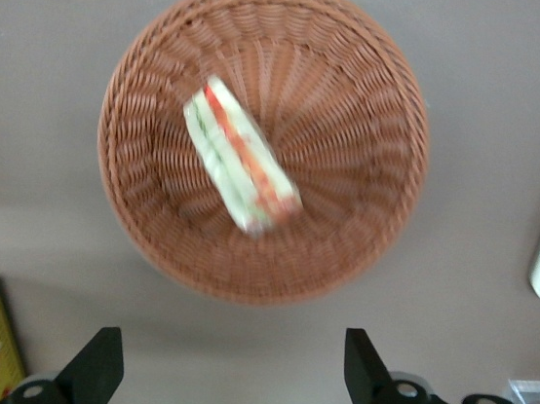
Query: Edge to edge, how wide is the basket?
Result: approx. 28.6 centimeters
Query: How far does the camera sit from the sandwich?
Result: approx. 29.4 centimeters
